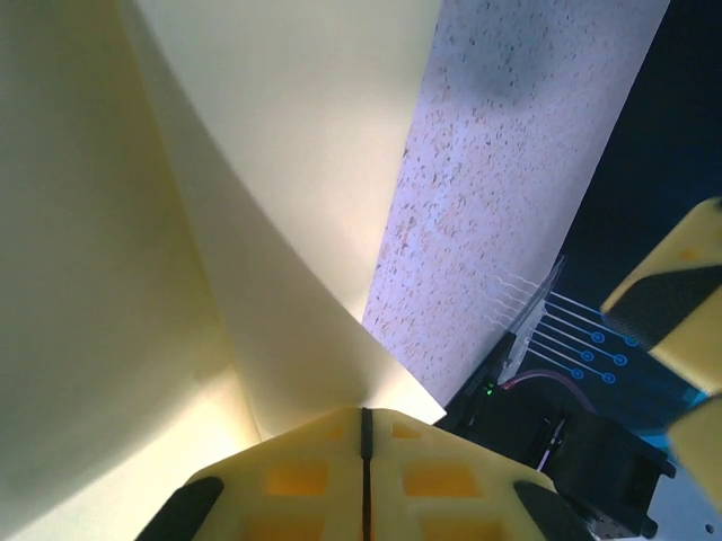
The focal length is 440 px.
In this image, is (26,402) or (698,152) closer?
(26,402)

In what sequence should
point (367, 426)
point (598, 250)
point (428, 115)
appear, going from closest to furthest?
1. point (367, 426)
2. point (428, 115)
3. point (598, 250)

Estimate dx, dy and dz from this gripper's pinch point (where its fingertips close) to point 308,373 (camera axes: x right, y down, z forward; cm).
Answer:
(-1.5, -0.8, 1.8)

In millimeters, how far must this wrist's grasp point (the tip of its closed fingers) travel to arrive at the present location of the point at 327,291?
39

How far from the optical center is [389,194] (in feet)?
0.404

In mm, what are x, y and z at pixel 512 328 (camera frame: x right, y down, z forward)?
(167, 65, 484)

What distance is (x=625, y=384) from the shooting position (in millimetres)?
621

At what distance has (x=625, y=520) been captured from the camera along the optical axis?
298mm

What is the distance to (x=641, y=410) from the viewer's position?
61.8 cm

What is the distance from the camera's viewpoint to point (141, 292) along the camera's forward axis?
69 millimetres

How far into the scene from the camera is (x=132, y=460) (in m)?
0.084

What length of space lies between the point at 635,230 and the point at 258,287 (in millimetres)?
600

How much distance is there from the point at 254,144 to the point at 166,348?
0.040 metres

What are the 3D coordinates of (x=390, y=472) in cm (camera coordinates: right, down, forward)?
(0.4, 3.0, 6.6)

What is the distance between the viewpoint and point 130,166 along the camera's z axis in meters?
0.059

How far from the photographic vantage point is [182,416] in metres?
0.091

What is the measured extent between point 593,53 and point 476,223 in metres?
0.138

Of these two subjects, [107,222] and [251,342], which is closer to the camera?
[107,222]

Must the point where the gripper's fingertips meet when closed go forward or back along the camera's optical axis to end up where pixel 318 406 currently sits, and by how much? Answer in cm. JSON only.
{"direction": "forward", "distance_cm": 2.1}

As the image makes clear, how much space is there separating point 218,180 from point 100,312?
0.027 metres

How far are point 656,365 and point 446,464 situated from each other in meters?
0.654

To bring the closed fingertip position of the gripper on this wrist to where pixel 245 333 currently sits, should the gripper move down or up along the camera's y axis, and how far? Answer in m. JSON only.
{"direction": "up", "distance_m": 0.021}

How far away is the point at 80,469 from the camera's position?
7.5cm

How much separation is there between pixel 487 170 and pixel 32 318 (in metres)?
0.166

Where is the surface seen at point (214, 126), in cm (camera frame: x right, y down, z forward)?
(-2.3, -2.2, 6.7)

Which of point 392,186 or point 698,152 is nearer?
point 392,186

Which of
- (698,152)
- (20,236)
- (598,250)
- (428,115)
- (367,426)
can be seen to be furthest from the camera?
(598,250)
